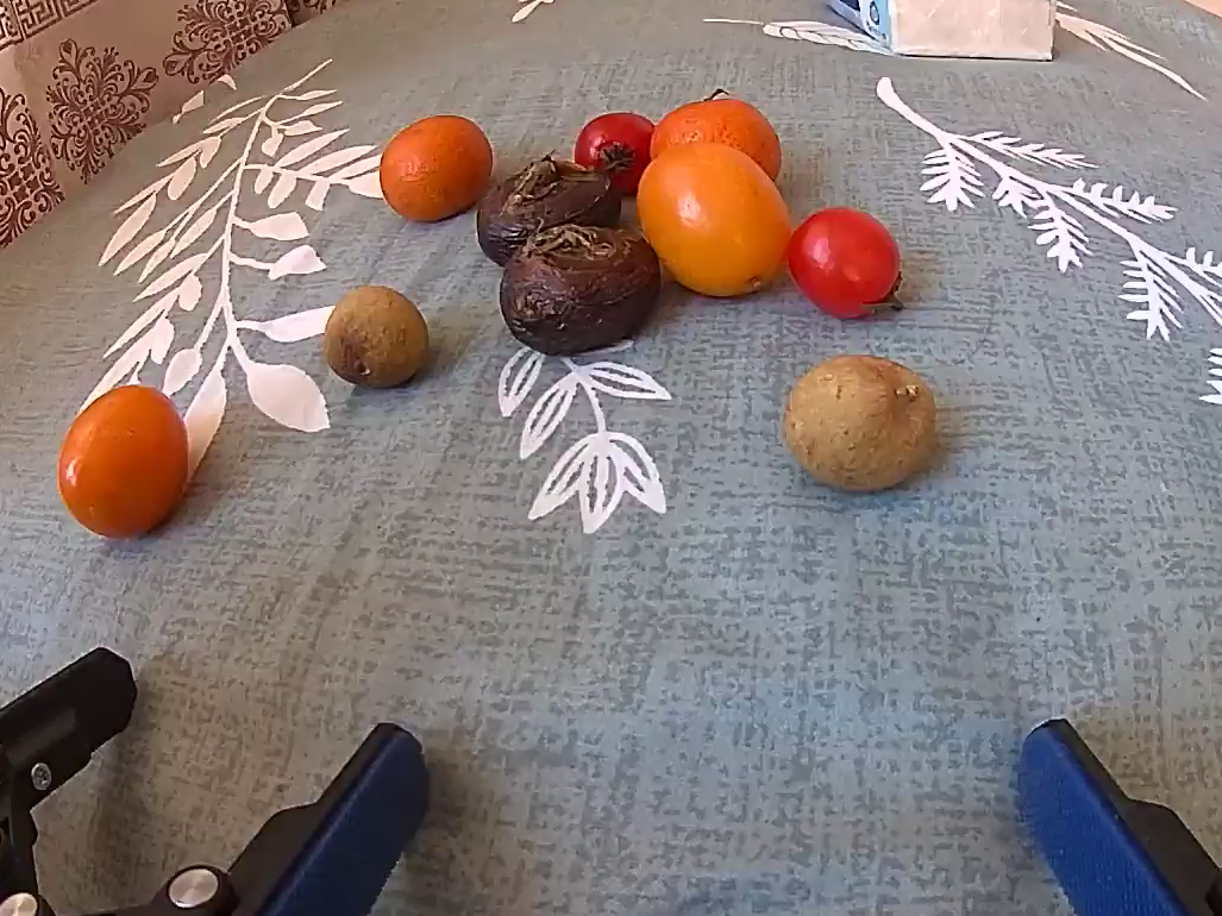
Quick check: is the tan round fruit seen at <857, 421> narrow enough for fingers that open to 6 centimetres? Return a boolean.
True
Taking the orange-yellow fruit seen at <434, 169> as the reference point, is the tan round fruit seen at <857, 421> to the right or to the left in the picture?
Right
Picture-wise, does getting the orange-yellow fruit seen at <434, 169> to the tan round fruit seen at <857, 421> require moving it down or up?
Down
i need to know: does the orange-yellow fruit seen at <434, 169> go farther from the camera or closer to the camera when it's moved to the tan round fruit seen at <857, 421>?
Closer
